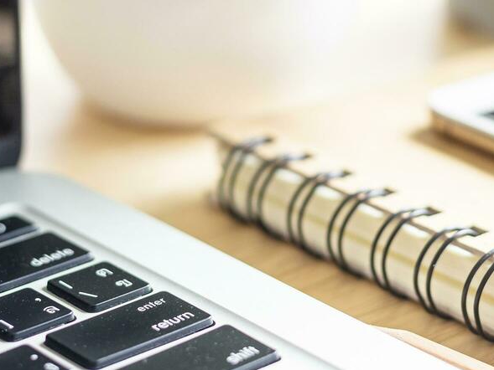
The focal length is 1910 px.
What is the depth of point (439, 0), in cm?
58.4
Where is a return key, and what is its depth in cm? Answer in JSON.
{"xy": [128, 330], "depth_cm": 33.9}
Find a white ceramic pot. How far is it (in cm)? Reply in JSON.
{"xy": [215, 17], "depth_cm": 44.9}
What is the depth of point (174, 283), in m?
0.358
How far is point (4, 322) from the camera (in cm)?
33.8
